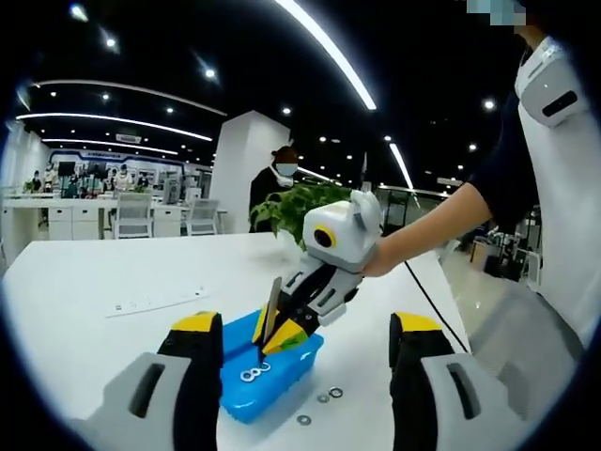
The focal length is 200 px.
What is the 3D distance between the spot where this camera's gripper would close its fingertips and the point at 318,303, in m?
0.082

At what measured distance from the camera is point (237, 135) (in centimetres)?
323.2

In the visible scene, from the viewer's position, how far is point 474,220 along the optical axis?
211 millimetres

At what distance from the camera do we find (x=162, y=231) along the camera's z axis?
6.646ft

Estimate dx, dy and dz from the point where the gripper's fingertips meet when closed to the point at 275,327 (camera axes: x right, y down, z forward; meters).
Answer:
(-0.034, 0.046, 0.070)

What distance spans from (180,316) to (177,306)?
0.118 ft

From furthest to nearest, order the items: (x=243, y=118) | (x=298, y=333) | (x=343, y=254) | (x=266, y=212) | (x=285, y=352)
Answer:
1. (x=243, y=118)
2. (x=266, y=212)
3. (x=285, y=352)
4. (x=343, y=254)
5. (x=298, y=333)

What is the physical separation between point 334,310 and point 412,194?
19.068 ft

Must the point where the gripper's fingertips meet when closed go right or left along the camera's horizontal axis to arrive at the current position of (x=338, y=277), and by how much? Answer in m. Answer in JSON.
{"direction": "right", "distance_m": 0.034}

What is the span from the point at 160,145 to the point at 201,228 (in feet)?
13.699

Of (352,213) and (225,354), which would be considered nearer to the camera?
(352,213)

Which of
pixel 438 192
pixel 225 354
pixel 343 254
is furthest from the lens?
pixel 438 192

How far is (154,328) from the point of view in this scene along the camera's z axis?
23.2 cm

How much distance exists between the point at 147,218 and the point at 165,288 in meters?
2.048

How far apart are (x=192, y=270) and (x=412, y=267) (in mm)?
981

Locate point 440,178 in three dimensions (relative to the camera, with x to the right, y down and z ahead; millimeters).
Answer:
(3981, -1380, 4704)

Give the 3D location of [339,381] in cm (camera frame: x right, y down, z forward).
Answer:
(4.9, 22.0, 21.5)

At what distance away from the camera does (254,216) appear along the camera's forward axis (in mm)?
732

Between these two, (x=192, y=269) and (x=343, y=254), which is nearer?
(x=343, y=254)

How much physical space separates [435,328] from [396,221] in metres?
5.778

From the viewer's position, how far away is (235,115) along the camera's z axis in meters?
3.416

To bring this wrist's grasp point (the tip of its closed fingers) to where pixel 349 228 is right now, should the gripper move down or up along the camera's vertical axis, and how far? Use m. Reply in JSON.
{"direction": "up", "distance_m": 0.056}

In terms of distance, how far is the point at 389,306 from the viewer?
46.7 centimetres

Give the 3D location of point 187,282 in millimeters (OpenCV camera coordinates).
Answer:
(-306, 146, 437)

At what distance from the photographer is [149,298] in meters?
0.310

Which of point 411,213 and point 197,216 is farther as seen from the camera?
point 411,213

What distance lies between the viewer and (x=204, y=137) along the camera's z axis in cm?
437.7
